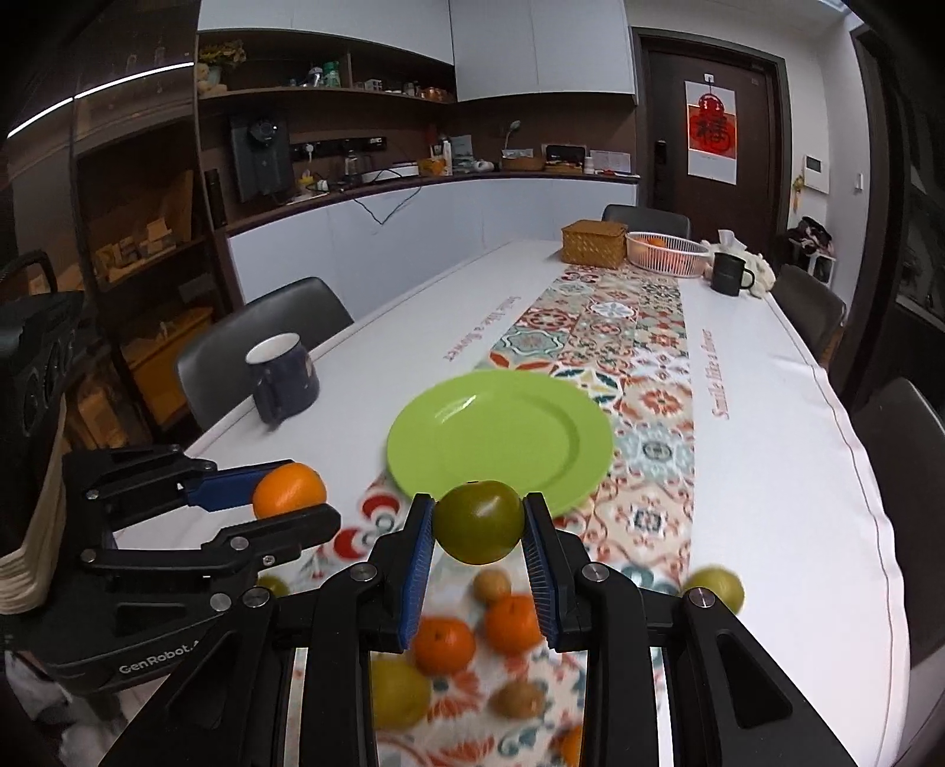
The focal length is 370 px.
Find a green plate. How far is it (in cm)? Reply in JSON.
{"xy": [533, 432], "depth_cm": 36.8}
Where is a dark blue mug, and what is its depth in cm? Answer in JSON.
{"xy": [280, 366], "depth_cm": 39.0}
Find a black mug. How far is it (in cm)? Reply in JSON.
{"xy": [730, 270], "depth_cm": 68.7}
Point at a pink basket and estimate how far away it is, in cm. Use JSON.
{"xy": [664, 254], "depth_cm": 78.8}
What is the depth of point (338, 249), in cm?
112.0
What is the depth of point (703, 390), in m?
0.416
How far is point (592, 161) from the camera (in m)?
1.702
